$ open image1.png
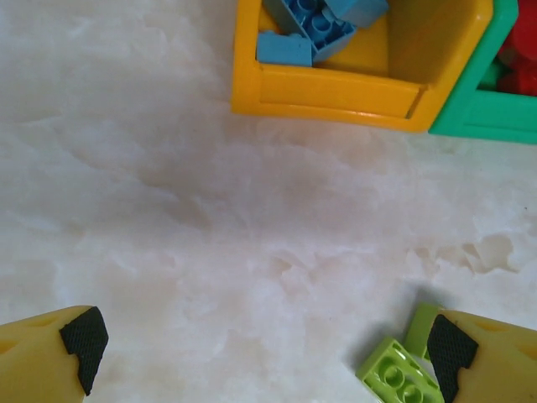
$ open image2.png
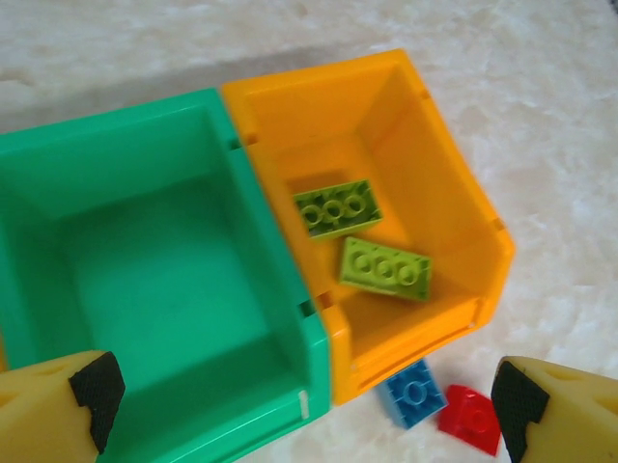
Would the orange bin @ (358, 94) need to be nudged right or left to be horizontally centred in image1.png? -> left
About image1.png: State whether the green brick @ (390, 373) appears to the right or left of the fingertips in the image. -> right
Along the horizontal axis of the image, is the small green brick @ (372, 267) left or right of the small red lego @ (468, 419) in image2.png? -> left
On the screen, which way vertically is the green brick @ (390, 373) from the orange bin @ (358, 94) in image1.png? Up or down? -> down
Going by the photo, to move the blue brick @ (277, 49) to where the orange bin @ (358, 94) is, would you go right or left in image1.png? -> right
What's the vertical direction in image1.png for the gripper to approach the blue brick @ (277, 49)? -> up
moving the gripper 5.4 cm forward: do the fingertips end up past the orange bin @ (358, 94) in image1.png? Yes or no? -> no
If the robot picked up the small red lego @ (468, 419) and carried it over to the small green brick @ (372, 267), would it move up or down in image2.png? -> up
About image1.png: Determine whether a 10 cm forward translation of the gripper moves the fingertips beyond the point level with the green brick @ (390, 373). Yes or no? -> yes
